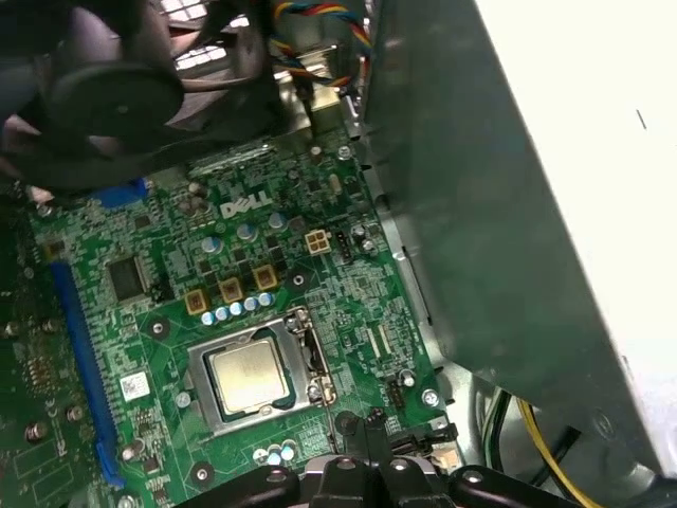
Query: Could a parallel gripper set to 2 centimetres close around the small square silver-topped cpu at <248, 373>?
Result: nope
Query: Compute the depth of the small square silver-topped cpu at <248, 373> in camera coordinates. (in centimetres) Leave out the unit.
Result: 20.3
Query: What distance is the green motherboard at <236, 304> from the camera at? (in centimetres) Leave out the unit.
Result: 20.5
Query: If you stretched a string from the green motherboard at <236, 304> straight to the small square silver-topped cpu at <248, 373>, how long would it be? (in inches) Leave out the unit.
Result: 1.3
